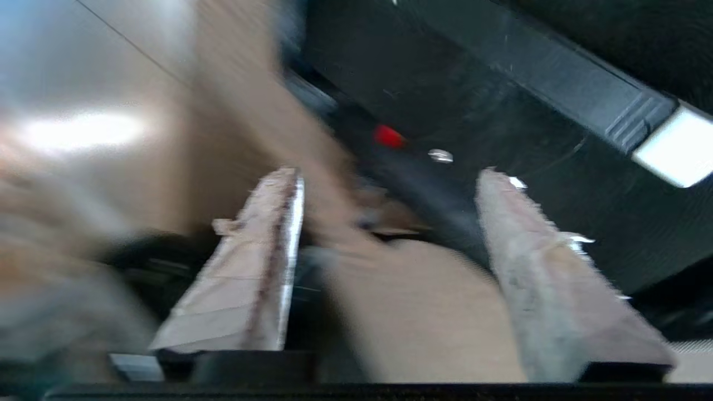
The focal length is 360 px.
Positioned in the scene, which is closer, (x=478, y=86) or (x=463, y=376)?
(x=478, y=86)

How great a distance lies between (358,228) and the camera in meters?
0.486

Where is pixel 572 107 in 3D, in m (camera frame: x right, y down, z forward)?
(0.098, -0.043, 0.163)

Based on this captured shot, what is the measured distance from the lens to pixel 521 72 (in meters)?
0.171

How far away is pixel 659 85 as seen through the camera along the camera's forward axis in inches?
5.66

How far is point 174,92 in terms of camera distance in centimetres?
63.7

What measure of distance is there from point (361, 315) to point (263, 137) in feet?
1.004

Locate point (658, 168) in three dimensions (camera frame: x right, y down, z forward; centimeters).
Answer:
(13.0, -1.4, 15.3)

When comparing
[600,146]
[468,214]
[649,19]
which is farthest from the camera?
[468,214]

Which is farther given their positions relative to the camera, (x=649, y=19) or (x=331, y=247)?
(x=331, y=247)

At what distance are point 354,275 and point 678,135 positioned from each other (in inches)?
16.65

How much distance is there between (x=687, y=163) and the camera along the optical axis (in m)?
0.146

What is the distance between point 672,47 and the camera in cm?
13.9

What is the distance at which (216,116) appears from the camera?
592 mm

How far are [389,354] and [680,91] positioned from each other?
1.596 ft

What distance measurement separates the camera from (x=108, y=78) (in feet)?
2.504

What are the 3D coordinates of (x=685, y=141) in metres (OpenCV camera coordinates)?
(0.133, -0.024, 0.144)

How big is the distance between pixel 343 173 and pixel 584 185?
0.321 metres

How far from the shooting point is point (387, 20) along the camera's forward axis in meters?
0.207

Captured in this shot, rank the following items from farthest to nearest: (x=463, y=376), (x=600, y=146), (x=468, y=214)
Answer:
(x=463, y=376), (x=468, y=214), (x=600, y=146)

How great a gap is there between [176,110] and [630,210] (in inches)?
27.17

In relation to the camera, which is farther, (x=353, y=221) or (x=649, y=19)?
(x=353, y=221)

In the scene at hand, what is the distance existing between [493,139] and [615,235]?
0.076 meters
